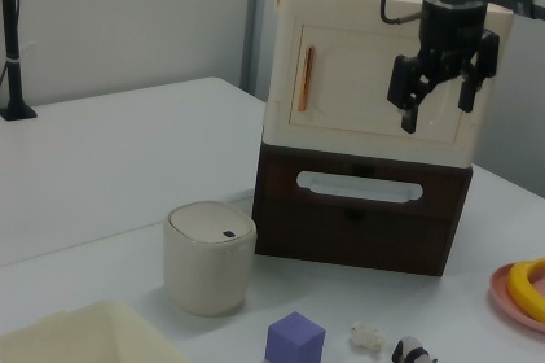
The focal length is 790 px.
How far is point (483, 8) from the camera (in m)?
0.920
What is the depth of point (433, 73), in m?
0.972
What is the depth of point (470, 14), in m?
0.910
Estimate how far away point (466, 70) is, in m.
0.988
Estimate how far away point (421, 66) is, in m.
0.965
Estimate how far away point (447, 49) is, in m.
0.936
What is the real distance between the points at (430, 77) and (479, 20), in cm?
8.9
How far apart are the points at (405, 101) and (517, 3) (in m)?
0.273
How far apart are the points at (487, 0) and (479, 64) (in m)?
0.305
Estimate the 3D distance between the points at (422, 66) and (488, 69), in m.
0.109
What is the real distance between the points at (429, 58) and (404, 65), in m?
0.032
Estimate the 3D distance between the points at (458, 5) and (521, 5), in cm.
19.4
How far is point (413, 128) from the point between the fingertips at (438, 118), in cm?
5.0
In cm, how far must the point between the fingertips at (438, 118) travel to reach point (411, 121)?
5.3
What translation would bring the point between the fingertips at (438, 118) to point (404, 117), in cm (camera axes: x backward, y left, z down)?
3.2, 5.1, 0.4
